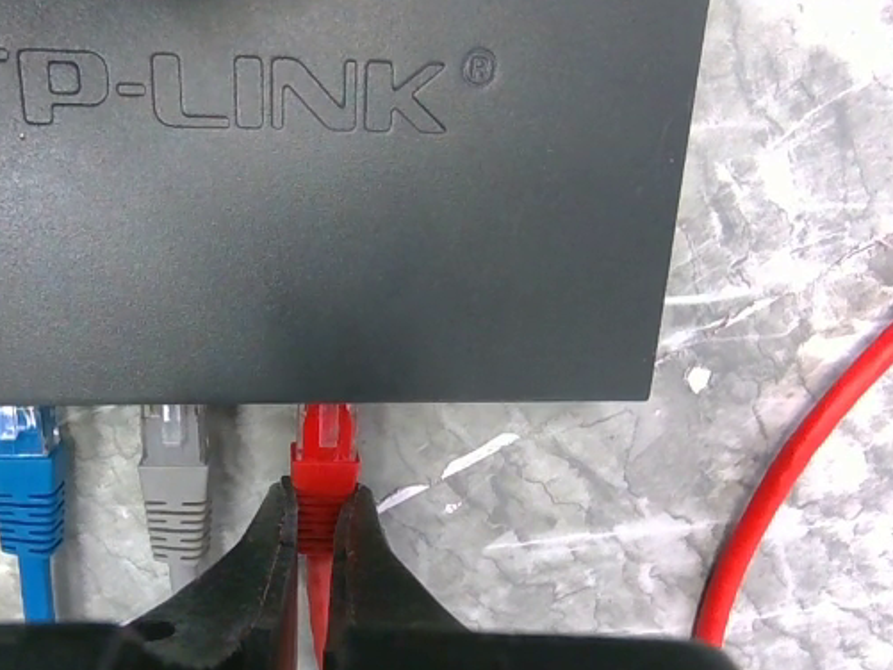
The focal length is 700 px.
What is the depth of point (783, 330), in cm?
15.2
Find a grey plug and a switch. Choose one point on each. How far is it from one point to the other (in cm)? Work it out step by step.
Grey plug: at (172, 473), depth ≈ 13.3 cm
Switch: at (225, 187), depth ≈ 10.9 cm
Difference across the image ≈ 4.9 cm
Depth difference = 13.3 - 10.9 = 2.4 cm
Distance = sqrt(difference across the image^2 + depth difference^2) = sqrt(4.9^2 + 2.4^2) = 5.5 cm
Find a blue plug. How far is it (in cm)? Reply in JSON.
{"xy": [24, 473], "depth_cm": 13.1}
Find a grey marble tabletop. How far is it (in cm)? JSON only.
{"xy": [564, 508], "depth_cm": 16.1}
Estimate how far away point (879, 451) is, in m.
0.164
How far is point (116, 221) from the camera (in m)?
0.109
